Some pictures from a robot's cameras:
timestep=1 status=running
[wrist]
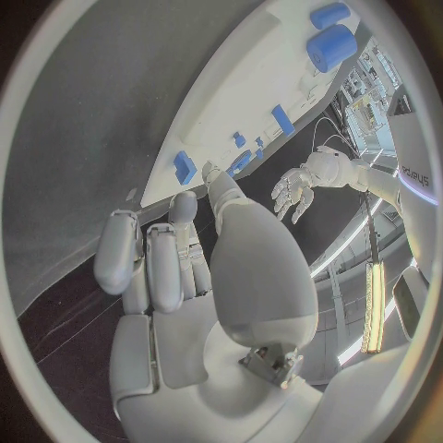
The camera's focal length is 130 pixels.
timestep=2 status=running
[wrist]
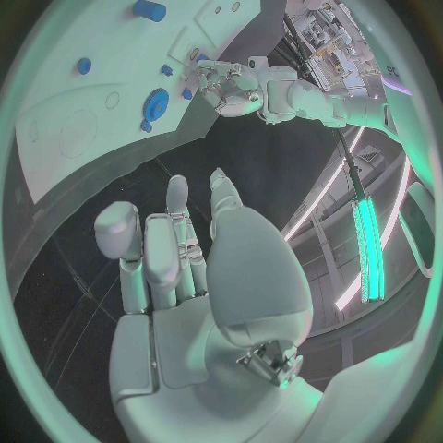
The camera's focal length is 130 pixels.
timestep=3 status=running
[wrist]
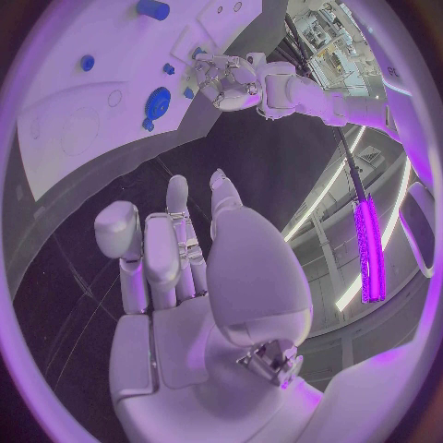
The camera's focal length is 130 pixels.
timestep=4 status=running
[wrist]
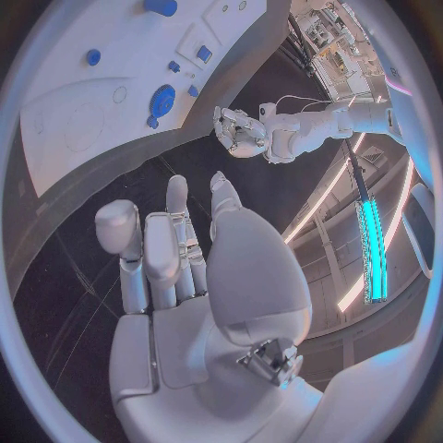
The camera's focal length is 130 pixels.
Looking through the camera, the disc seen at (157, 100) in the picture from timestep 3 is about 18 cm away.
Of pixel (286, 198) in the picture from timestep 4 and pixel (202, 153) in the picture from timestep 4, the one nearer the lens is pixel (202, 153) in the picture from timestep 4.
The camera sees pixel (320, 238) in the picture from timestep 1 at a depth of 108 cm.
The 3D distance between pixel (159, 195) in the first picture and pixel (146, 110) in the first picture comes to 13 cm.
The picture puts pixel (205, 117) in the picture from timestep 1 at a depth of 9 cm.
